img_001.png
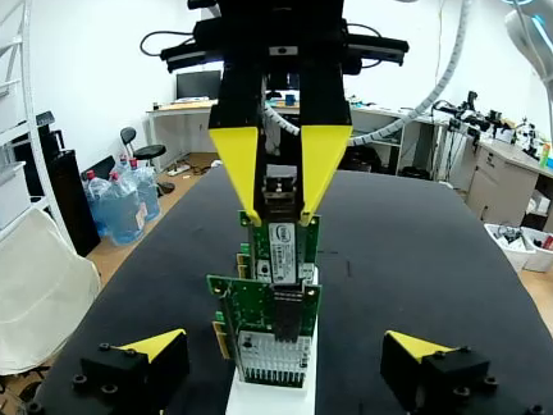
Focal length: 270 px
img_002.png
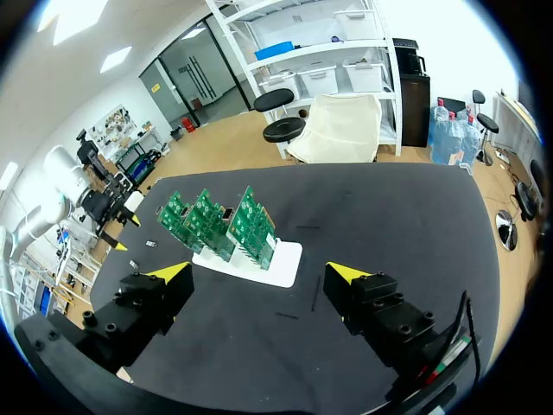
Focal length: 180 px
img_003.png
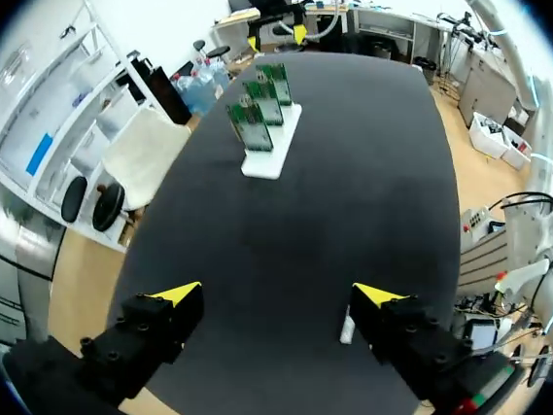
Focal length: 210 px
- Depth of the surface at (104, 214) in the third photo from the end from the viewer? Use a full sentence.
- From the lens, the surface at (104, 214) in the third photo from the end is about 1614 mm away.
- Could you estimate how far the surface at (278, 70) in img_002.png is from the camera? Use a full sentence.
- The z-distance from the camera to the surface at (278, 70) in img_002.png is 1454 mm.
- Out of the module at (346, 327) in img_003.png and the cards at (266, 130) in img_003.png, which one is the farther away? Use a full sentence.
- Of the module at (346, 327) in img_003.png and the cards at (266, 130) in img_003.png, the one sitting further away is the cards.
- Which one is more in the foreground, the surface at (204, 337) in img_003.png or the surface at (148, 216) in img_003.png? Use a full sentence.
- Of the surface at (204, 337) in img_003.png and the surface at (148, 216) in img_003.png, the camera is closer to the surface at (204, 337) in img_003.png.
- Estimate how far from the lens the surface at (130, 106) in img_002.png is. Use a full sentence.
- The surface at (130, 106) in img_002.png lies at roughly 2968 mm from the camera.
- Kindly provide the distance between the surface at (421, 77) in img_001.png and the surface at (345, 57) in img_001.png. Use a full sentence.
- Measured in 3D, the distance from the surface at (421, 77) in img_001.png to the surface at (345, 57) in img_001.png is 3040 mm.
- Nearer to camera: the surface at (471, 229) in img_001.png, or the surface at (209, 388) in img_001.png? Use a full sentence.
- Of the surface at (471, 229) in img_001.png and the surface at (209, 388) in img_001.png, the camera is closer to the surface at (209, 388) in img_001.png.
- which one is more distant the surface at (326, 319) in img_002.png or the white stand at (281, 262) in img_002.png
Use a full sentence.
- Checking the surface at (326, 319) in img_002.png against the white stand at (281, 262) in img_002.png, the farther from the camera turns out to be the white stand at (281, 262) in img_002.png.
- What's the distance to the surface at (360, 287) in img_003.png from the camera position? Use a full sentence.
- The surface at (360, 287) in img_003.png lies at roughly 101 mm from the camera.
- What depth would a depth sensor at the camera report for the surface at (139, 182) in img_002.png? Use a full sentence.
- The image puts the surface at (139, 182) in img_002.png at a depth of 3105 mm.
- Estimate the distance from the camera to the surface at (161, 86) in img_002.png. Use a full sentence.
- From the look of it, the surface at (161, 86) in img_002.png is 3134 mm from the camera.
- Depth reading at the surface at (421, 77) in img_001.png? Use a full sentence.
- From the lens, the surface at (421, 77) in img_001.png is about 2386 mm away.
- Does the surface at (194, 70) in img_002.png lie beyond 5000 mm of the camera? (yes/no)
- no
